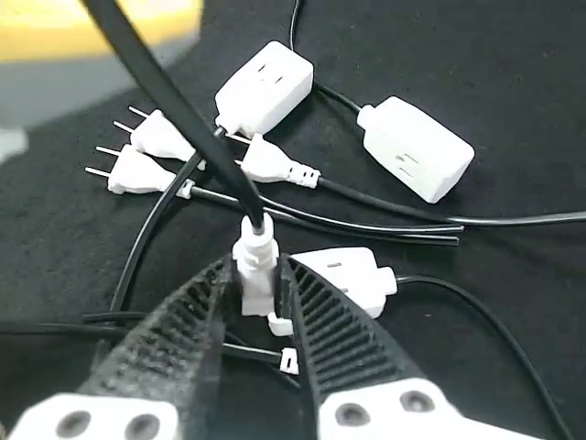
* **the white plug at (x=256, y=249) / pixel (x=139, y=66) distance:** 6.1 centimeters
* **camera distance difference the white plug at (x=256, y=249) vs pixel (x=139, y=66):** 4.7 centimeters
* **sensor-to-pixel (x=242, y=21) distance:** 25.3 centimeters
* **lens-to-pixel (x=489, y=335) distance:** 17.8 centimeters
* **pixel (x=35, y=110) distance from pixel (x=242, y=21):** 12.9 centimeters
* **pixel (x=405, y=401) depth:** 7.6 centimeters
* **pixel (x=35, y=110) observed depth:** 23.1 centimeters
